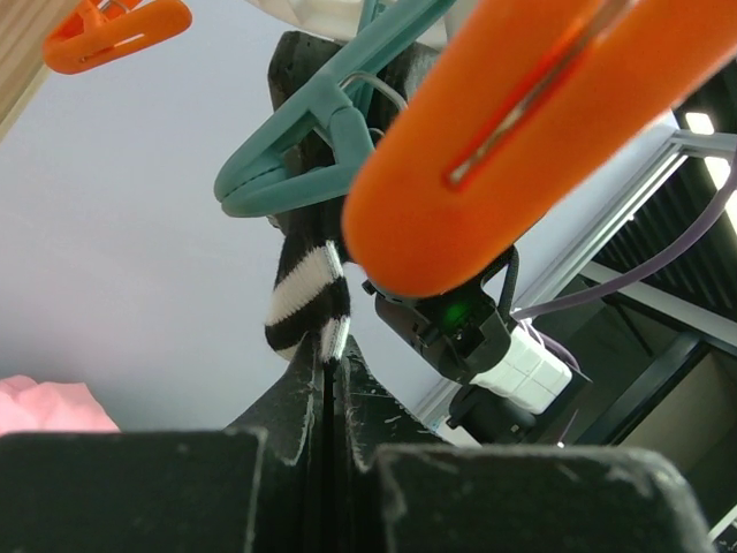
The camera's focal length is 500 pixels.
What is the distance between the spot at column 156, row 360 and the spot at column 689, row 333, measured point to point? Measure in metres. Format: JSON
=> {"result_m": 4.090}
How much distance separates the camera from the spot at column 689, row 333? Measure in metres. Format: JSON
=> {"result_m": 3.793}
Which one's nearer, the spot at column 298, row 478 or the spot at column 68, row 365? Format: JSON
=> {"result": "spot at column 298, row 478"}
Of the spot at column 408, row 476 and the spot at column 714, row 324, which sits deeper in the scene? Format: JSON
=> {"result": "spot at column 714, row 324"}
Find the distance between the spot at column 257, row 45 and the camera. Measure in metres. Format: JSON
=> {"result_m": 0.593}
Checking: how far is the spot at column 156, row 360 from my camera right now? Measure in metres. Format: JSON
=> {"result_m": 0.675}
